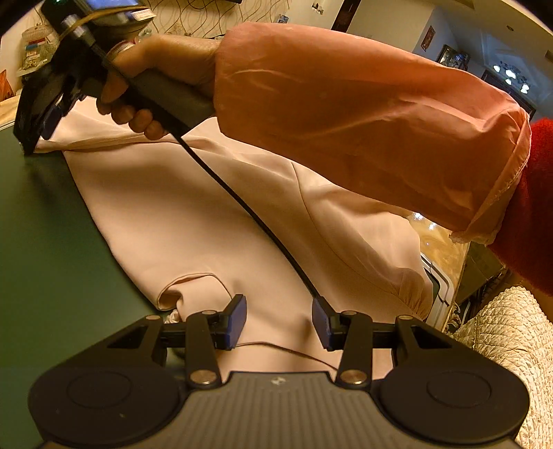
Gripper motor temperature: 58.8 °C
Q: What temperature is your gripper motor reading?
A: 58.8 °C
Q: Along the viewing direction, how far away is pixel column 273, row 362 (inches)? Round it. Tell me briefly.
A: Around 6 inches.
Q: Determine whether pixel column 97, row 151 is positioned at a distance of less than 6 inches from the camera.
A: No
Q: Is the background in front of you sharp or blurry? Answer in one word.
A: Sharp
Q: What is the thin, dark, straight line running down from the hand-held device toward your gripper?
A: It looks like a thin black cable.
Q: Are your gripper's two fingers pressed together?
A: No, they are apart.
Q: Estimate depth: the pale pink garment seen at column 193, row 221. (in inches) Round it. Tell me briefly.
A: That's 8 inches.
Q: Is it pixel column 279, row 357 or pixel column 288, row 295 that's closer to the camera? Tell me briefly.
A: Pretty sure it's pixel column 279, row 357.
